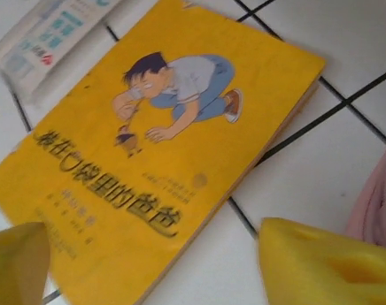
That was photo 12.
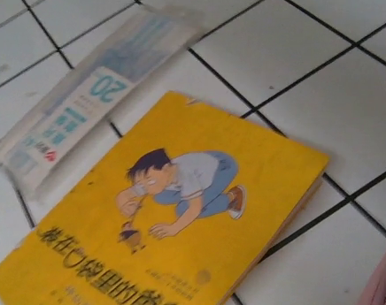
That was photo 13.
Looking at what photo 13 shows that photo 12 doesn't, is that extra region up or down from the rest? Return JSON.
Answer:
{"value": "up"}
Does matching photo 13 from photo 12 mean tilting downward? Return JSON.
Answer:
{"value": "no"}
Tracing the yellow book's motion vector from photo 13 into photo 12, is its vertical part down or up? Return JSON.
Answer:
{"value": "up"}
